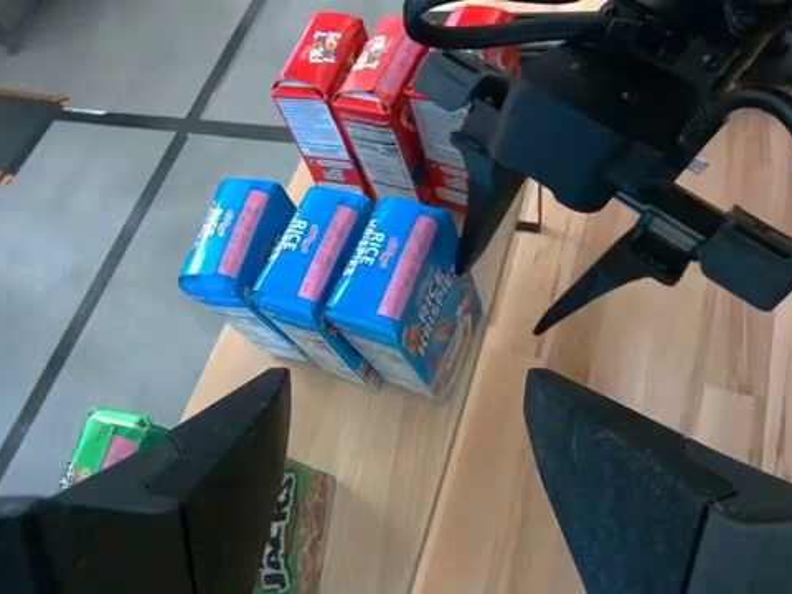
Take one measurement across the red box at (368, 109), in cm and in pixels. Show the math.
True size ≈ 4.5 cm
Endpoints: (335, 110), (408, 108)
Size in pixels = √((408 - 335)² + (110 - 108)²) = 73 px
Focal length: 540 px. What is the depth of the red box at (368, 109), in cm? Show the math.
Distance = focal length × true size / size in pixels = 540 × 4.5 / 73 = 33.3 cm
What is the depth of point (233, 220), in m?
0.29
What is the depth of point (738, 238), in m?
0.20
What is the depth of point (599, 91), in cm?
17.5
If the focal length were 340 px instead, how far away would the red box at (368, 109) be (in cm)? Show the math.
Distance = focal length × true size / size in pixels = 340 × 4.5 / 73 = 21.0 cm
